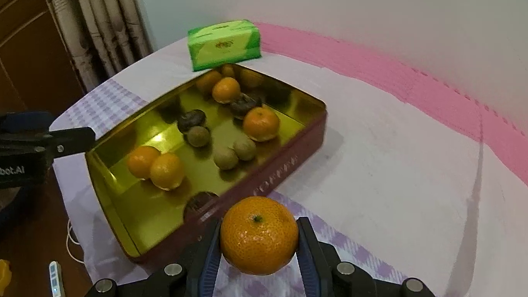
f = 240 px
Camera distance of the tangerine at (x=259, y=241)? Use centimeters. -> About 9.7 cm.
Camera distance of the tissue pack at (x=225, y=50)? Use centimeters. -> About 39.8 cm.
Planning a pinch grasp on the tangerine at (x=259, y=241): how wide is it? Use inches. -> About 1.4 in.
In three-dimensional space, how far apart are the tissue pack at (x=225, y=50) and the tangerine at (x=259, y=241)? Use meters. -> About 0.389 m.
